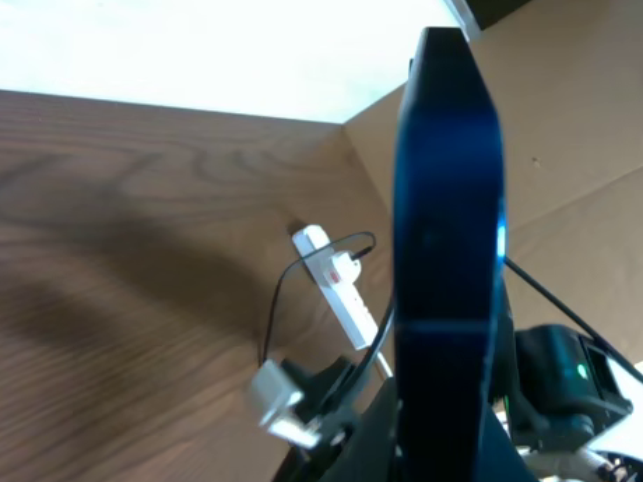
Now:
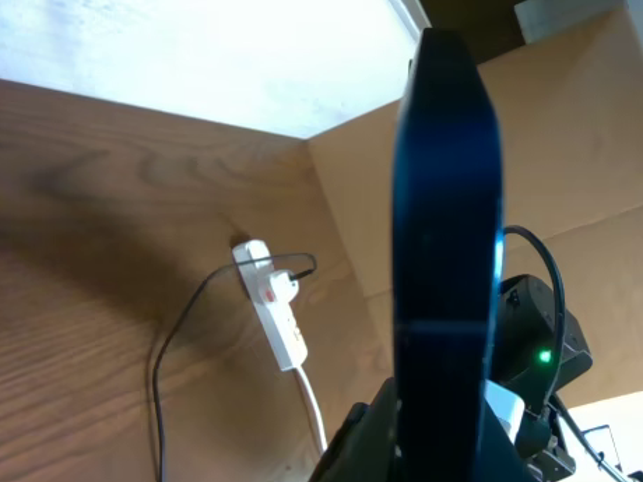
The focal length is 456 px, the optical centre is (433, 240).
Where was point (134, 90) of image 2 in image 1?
[177, 89]
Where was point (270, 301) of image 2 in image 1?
[335, 282]
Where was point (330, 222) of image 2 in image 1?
[378, 202]
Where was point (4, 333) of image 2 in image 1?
[102, 332]
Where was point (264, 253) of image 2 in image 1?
[323, 237]
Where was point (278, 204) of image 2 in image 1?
[327, 189]
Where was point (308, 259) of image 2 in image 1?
[366, 236]
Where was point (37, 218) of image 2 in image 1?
[110, 223]
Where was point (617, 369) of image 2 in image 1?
out of view
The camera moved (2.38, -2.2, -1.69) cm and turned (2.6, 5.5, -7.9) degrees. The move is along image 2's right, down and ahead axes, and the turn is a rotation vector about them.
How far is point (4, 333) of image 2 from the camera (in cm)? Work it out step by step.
Match in image 1: (102, 332)
Lens distortion: small
With the camera's turn undone = (102, 332) rotated by (-2.6, -5.5, 7.9) degrees = (14, 308)
Parallax in y = 308 - 333 = -25 px
Pixels from centre = 308 - 240 = 68 px
Depth = (focal length * move down - pixels from centre * move ahead) / parallax = (456 * (-2.2) - 68 * (-1.69)) / (-25) = (-1003.2 - (-114.92)) / (-25) = -888.28 / (-25) = 35.5 cm
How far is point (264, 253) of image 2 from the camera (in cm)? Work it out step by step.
Match in image 1: (323, 237)
Lens distortion: small
With the camera's turn undone = (323, 237) rotated by (-2.6, -5.5, 7.9) degrees = (276, 239)
Parallax in y = 239 - 253 = -14 px
Pixels from centre = 239 - 240 = -1 px
Depth = (focal length * move down - pixels from centre * move ahead) / parallax = (456 * (-2.2) - (-1) * (-1.69)) / (-14) = (-1003.2 - 1.69) / (-14) = -1004.89 / (-14) = 71.8 cm
